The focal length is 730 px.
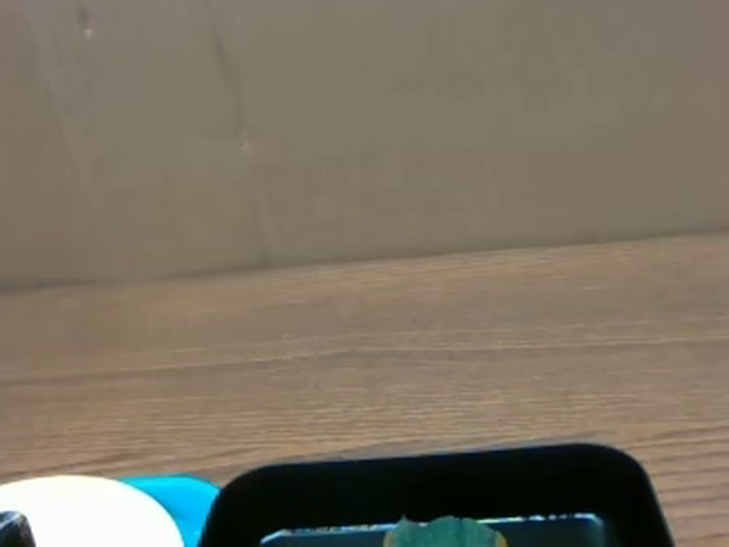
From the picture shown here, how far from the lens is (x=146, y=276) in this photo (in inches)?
26.75

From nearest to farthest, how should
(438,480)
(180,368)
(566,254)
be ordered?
1. (438,480)
2. (180,368)
3. (566,254)

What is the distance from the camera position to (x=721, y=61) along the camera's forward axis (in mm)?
548

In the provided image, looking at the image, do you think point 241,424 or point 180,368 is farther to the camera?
point 180,368

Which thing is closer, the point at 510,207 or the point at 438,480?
the point at 438,480

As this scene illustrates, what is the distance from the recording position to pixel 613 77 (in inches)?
22.07

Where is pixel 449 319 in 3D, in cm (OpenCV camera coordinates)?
(6.3, 3.4, 53.1)

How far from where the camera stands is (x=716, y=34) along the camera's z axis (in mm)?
539

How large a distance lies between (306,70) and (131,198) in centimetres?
19.5

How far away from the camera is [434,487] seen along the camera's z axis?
1.083 ft

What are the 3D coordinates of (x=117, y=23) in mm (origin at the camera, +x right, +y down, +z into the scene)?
(-192, -195, 575)

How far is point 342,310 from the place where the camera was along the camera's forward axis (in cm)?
56.6

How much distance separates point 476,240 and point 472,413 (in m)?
0.238

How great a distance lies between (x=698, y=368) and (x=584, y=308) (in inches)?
4.01

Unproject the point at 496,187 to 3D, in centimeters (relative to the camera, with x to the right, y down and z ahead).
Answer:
(11.1, -7.2, 60.8)

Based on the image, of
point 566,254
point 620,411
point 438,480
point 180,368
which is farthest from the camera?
point 566,254

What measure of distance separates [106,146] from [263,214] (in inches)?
5.62

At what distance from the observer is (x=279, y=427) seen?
0.439m

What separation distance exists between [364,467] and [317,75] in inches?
13.85

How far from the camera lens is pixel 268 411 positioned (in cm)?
45.8

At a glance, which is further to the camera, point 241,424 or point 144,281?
point 144,281

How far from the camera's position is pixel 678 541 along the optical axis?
0.316 metres

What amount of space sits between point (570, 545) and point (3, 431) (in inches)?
14.36
